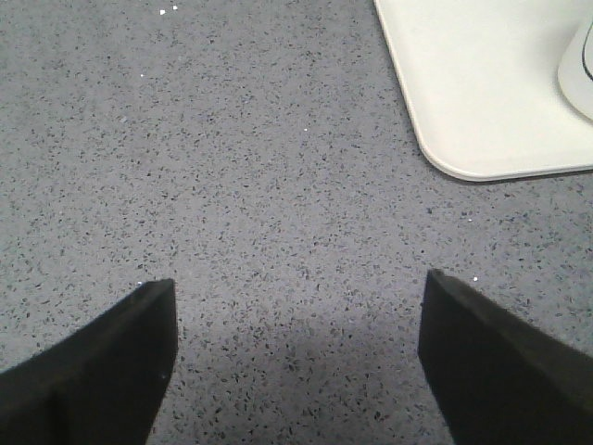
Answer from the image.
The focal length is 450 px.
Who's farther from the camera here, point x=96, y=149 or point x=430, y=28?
point x=430, y=28
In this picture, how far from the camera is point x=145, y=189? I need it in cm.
29.1
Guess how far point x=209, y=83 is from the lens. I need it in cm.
33.8
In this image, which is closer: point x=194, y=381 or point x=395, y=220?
point x=194, y=381
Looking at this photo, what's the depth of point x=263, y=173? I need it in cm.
29.5
